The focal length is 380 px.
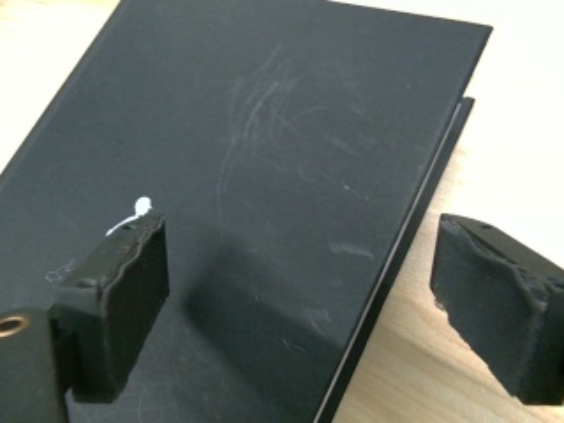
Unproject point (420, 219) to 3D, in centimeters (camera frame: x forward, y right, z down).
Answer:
(13.4, 4.8, 0.3)

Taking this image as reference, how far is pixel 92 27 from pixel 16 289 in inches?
6.82

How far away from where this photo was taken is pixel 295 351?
0.11 m

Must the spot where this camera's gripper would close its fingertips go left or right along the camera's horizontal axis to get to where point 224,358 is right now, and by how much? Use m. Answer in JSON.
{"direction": "left", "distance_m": 0.018}

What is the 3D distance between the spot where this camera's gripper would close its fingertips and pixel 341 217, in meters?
0.02

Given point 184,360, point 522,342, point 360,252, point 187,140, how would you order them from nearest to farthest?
point 522,342
point 184,360
point 360,252
point 187,140

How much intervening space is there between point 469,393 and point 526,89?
10.8 cm

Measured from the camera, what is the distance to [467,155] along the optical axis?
0.14m

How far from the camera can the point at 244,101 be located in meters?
0.14

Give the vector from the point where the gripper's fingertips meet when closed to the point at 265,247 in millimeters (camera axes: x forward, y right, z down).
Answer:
(2, -9, 4)

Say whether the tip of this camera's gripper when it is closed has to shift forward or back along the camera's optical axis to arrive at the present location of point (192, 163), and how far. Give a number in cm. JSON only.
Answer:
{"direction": "forward", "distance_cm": 2.6}

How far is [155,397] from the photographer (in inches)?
3.70

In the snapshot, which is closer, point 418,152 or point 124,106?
point 418,152

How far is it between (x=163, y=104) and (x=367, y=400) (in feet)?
0.42

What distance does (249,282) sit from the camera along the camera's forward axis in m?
0.10

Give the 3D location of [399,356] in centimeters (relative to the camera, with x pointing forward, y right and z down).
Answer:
(12.3, 3.7, 4.6)

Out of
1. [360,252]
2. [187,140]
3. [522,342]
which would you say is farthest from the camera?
[187,140]

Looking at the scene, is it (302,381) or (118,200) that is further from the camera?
(118,200)

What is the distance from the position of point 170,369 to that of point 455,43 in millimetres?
138

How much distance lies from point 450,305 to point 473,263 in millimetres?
14

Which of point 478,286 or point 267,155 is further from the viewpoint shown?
point 267,155

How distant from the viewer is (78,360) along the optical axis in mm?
64

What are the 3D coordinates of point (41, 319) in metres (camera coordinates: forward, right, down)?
(0.061, -0.039, 0.018)

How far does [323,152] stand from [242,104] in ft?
0.12

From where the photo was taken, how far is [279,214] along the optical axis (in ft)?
0.42

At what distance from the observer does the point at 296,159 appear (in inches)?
5.20

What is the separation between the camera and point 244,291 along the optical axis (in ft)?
0.33
